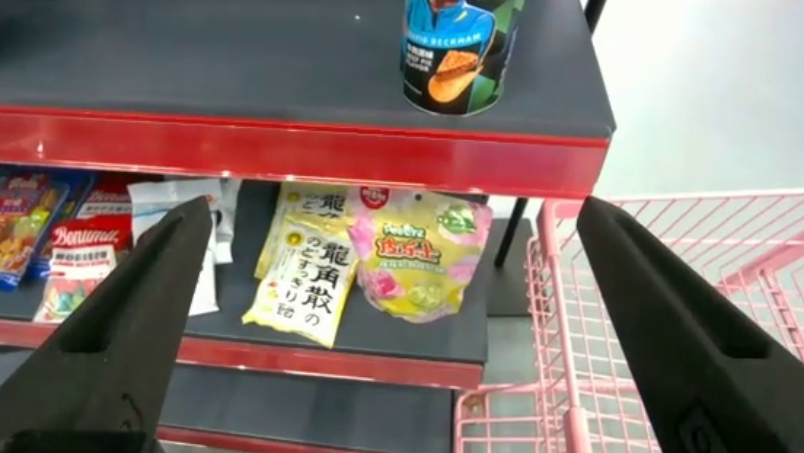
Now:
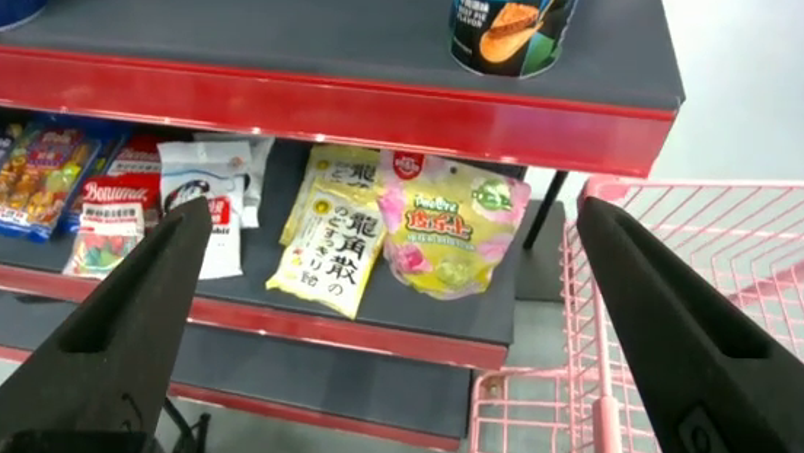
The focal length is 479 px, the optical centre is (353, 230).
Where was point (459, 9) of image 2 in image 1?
[407, 56]
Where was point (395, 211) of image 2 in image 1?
[365, 240]
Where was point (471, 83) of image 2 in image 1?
[423, 122]
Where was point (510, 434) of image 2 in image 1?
[494, 452]
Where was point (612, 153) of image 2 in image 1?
[557, 179]
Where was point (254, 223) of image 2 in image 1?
[228, 258]
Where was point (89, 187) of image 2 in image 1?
[58, 231]
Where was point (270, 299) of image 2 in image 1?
[247, 333]
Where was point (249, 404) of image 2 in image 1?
[231, 442]
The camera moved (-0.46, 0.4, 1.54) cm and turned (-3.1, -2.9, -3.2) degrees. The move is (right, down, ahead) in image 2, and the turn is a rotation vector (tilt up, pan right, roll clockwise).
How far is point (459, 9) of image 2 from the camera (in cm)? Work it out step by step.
In image 1: (407, 56)
Lens distortion: small
With the camera's turn undone = (407, 56) rotated by (3.1, 2.9, 3.2) degrees = (444, 29)
Parallax in y = 29 - 9 = 20 px
Pixels from centre = 29 - 230 = -201 px
Depth = (focal length * move down - pixels from centre * move ahead) / parallax = (479 * 0.4 - (-201) * 1.54) / 20 = (191.6 - (-309.54)) / 20 = 501.14 / 20 = 25.1 cm
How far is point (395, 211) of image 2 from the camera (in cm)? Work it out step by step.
In image 1: (365, 240)
Lens distortion: small
With the camera's turn undone = (365, 240) rotated by (3.1, 2.9, 3.2) degrees = (389, 215)
Parallax in x = 389 - 395 = -6 px, too small to triangulate
Depth ~ 56.5 cm
